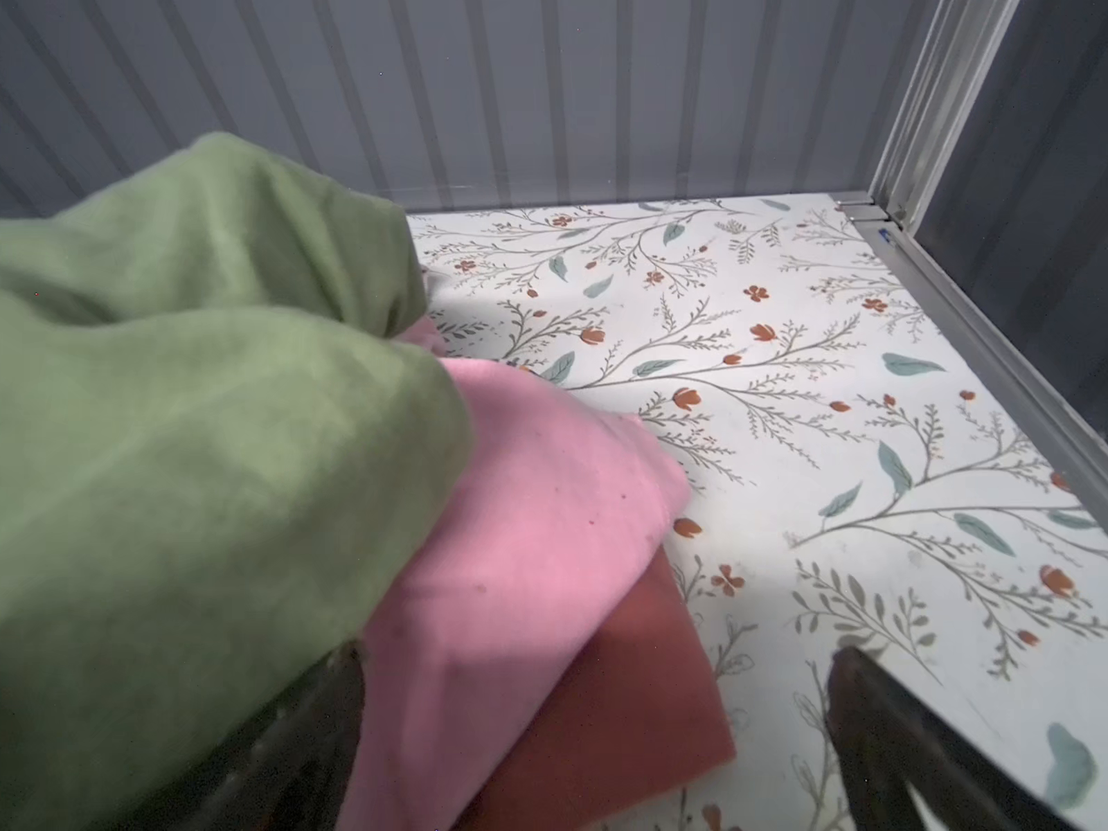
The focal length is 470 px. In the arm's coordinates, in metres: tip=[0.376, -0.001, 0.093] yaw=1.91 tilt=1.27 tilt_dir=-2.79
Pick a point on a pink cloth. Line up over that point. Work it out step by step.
Pink cloth: at (568, 500)
Going straight down, the gripper lands at: (596, 738)
Offset right in the image ≈ -0.009 m
Offset up in the image ≈ 0.059 m
Image right, in the arm's axes = (cos(yaw), sin(yaw)) = (cos(1.91), sin(1.91)) = (-0.333, 0.943)
Image up, in the arm's axes = (-sin(yaw), cos(yaw)) = (-0.943, -0.333)
Move = offset right · image right + offset up · image up = -0.009 · (-0.333, 0.943) + 0.059 · (-0.943, -0.333) = (-0.053, -0.028) m
Target = tip + move = (0.376, -0.001) + (-0.053, -0.028) = (0.323, -0.029) m
Distance to move = √((-0.053)² + (-0.028)²) = 0.060 m
Lined up to begin with (within 0.02 m)? 0.060 ≥ 0.02, so no
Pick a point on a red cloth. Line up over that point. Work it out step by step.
Red cloth: at (629, 728)
Going straight down, the gripper lands at: (596, 738)
Offset right in the image ≈ 0.009 m
Offset up in the image ≈ 0.002 m
Image right, in the arm's axes = (cos(yaw), sin(yaw)) = (cos(1.91), sin(1.91)) = (-0.333, 0.943)
Image up, in the arm's axes = (-sin(yaw), cos(yaw)) = (-0.943, -0.333)
Move = offset right · image right + offset up · image up = 0.009 · (-0.333, 0.943) + 0.002 · (-0.943, -0.333) = (-0.005, 0.008) m
Target = tip + move = (0.376, -0.001) + (-0.005, 0.008) = (0.371, 0.007) m
Distance to move = √((-0.005)² + 0.008²) = 0.009 m
Lined up to begin with (within 0.02 m)? 0.009 < 0.02, so yes
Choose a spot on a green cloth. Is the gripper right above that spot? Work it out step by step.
Green cloth: at (213, 454)
Going straight down, the gripper lands at: (596, 738)
Offset right in the image ≈ -0.052 m
Offset up in the image ≈ 0.011 m
Image right, in the arm's axes = (cos(yaw), sin(yaw)) = (cos(1.91), sin(1.91)) = (-0.333, 0.943)
Image up, in the arm's axes = (-sin(yaw), cos(yaw)) = (-0.943, -0.333)
Move = offset right · image right + offset up · image up = -0.052 · (-0.333, 0.943) + 0.011 · (-0.943, -0.333) = (0.007, -0.053) m
Target = tip + move = (0.376, -0.001) + (0.007, -0.053) = (0.383, -0.054) m
Distance to move = √(0.007² + (-0.053)²) = 0.053 m
Lined up (within 0.02 m)? 0.053 ≥ 0.02, so no
